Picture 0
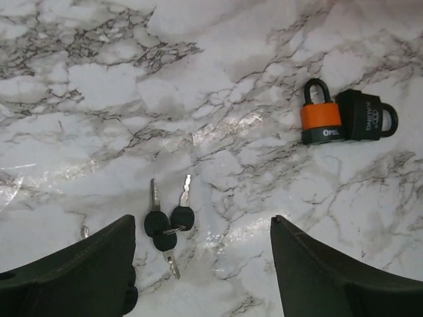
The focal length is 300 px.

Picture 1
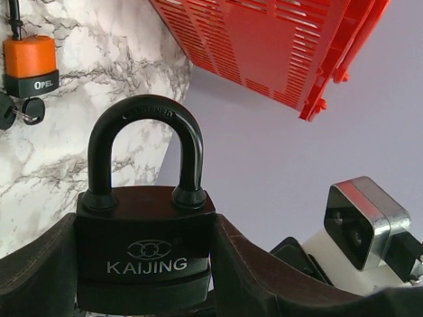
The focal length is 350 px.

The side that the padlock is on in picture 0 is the right.
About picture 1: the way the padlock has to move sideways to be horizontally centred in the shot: right.
